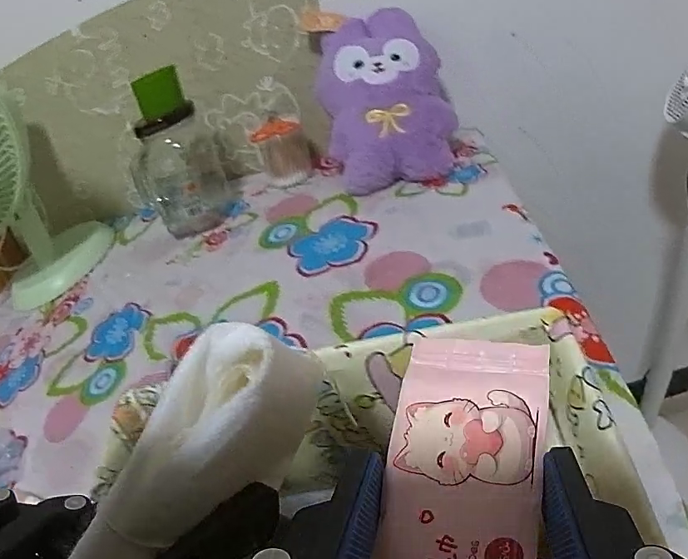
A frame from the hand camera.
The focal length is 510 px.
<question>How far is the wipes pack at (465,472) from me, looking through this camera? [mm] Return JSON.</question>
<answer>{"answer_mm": 111}</answer>
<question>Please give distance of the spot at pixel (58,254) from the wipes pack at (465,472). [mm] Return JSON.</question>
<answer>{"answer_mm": 654}</answer>
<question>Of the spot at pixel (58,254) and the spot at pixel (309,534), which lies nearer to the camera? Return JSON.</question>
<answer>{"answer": "spot at pixel (309,534)"}</answer>
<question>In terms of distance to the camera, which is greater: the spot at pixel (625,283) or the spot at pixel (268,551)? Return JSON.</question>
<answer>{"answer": "spot at pixel (625,283)"}</answer>
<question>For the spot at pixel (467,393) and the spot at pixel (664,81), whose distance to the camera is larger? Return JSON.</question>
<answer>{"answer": "spot at pixel (664,81)"}</answer>
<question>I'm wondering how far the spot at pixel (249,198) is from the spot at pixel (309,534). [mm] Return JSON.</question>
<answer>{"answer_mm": 555}</answer>
